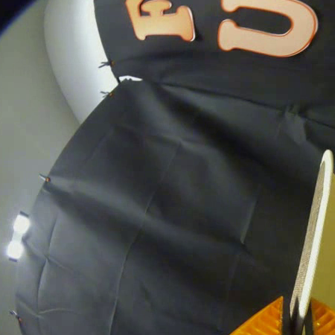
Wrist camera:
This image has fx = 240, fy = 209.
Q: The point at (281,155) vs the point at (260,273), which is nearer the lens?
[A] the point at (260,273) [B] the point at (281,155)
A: A
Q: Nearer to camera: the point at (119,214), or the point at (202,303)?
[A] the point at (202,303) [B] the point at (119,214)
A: A
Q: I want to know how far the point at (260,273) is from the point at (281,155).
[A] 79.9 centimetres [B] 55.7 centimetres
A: B
